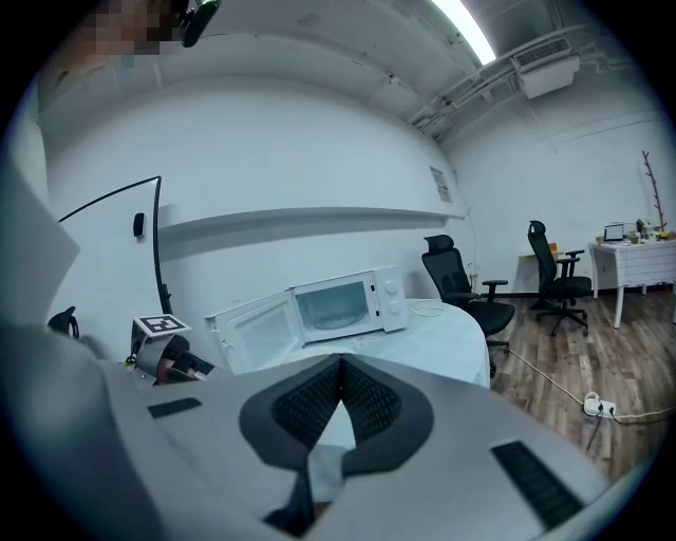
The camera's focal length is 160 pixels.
Question: Between the spot at pixel (238, 333) and the spot at pixel (395, 297), which is at greater depth?
Answer: The spot at pixel (395, 297).

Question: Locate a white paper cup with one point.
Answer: White paper cup not visible.

Question: Tell me the distance from the viewpoint to the spot at pixel (471, 271). [inches] Round it. Don't use digits.
Answer: Eighty-four inches.

